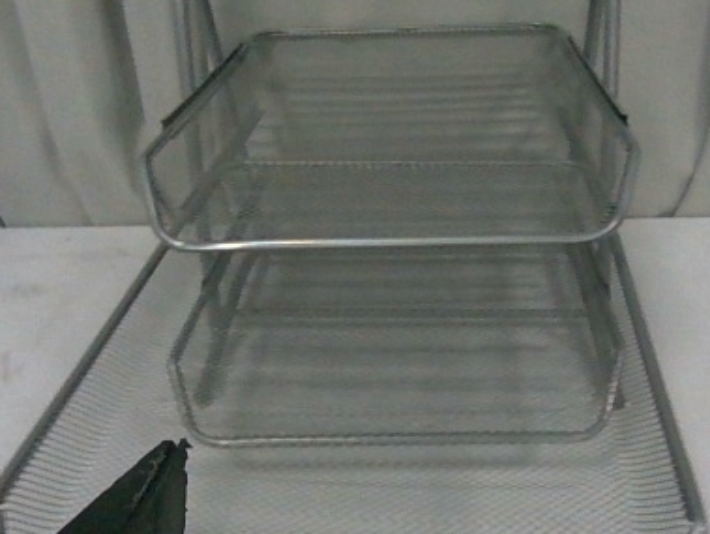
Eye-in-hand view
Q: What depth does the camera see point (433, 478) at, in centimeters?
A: 42.8 centimeters
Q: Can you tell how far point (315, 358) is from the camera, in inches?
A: 21.0 inches
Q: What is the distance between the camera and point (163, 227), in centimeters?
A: 37.4 centimeters
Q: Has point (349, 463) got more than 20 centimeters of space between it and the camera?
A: Yes
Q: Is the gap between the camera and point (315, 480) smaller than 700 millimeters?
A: Yes
